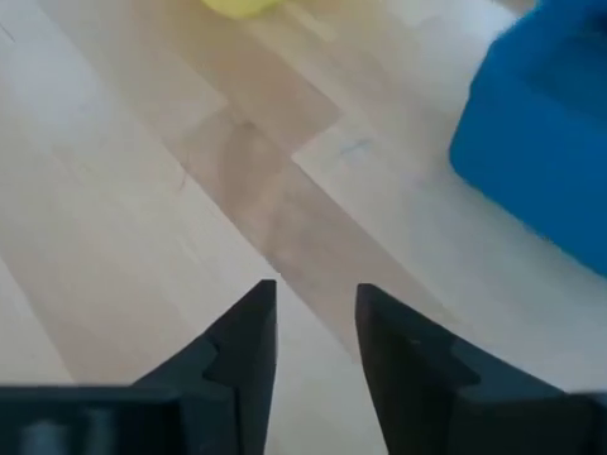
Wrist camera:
* **the surface at (38,82) distance from lens:** 23.1 cm.
* **distance from camera to the surface at (484,260):** 20.0 cm.
* **the surface at (541,30) depth (from camera):** 22.5 cm.
* **camera range gap the surface at (426,147) over the surface at (563,348):** 4.9 cm.
* **sensor-to-surface at (24,51) distance:** 24.2 cm.
